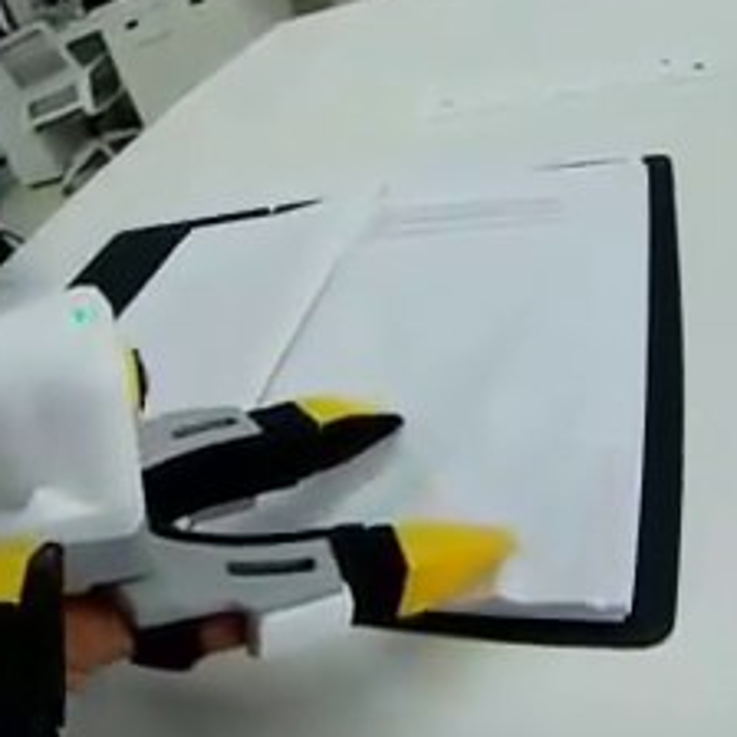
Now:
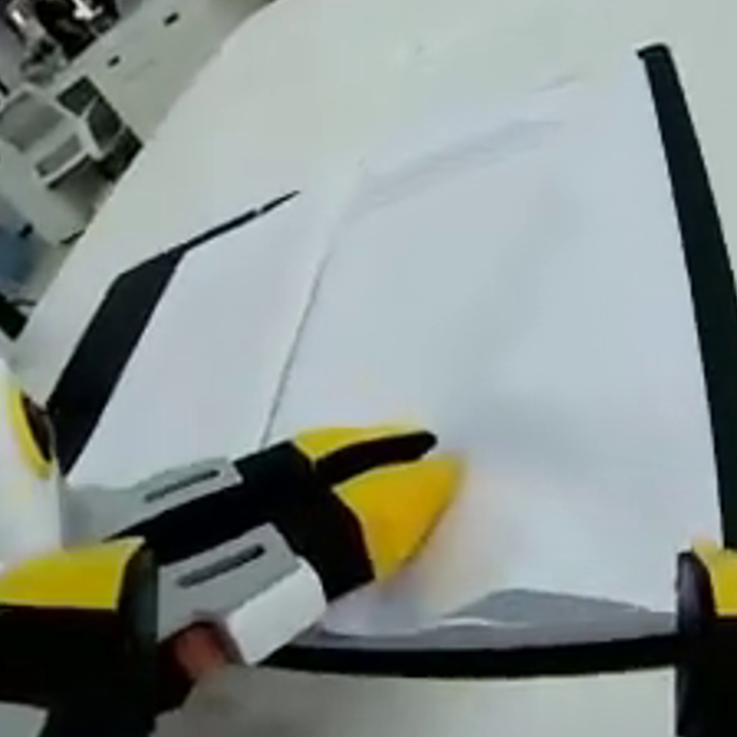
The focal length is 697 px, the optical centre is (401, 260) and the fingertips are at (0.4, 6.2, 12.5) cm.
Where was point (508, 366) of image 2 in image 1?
[486, 396]
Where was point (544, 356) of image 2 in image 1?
[518, 398]
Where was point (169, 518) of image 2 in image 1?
[191, 449]
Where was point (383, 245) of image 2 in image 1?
[389, 270]
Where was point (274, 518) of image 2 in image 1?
[288, 482]
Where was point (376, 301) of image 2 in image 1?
[377, 316]
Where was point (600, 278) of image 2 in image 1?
[575, 342]
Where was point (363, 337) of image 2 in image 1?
[362, 346]
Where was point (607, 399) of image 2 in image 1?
[562, 440]
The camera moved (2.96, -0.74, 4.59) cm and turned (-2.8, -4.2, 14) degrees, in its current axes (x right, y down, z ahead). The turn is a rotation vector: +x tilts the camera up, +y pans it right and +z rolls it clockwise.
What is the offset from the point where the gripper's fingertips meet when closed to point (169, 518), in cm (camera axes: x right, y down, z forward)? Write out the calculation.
Match in image 1: (191, 449)
Lens distortion: too large to triangulate
Depth ≈ 20.2 cm
Right of the camera ≈ -7.4 cm
Down from the camera ≈ 8.2 cm
Offset = (right, down, depth) − fingertips = (-7.4, 8.2, 20.2) − (0.4, 6.2, 12.5) = (-7.8, 2.0, 7.7) cm
If I closed now, would that point be between the fingertips? no
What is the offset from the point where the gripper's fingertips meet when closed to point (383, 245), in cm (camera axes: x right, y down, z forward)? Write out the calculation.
Match in image 1: (389, 270)
Lens distortion: small
With the camera's turn undone = (389, 270) rotated by (2.8, 4.2, -14) degrees = (438, 233)
Parallax in x = 438 − 383 = 55 px
Pixels from centre = 438 − 401 = 37 px
Depth = (focal length × move right − pixels from centre × move ahead) ÷ parallax = (697 × 2.96 − 37 × 4.59) ÷ 55 = (2063.12 − 169.83) ÷ 55 = 1893.29 ÷ 55 = 34.4 cm
Right of the camera = (x − centre x) × depth ÷ focal length = (383 − 401) × 34.4 ÷ 697 = -0.9 cm
Down from the camera = (y − centre y) × depth ÷ focal length = (245 − 260) × 34.4 ÷ 697 = -0.7 cm
Offset = (right, down, depth) − fingertips = (-0.9, -0.7, 34.4) − (0.4, 6.2, 12.5) = (-1.3, -6.9, 21.9) cm
If I closed now, would that point be between the fingertips? no
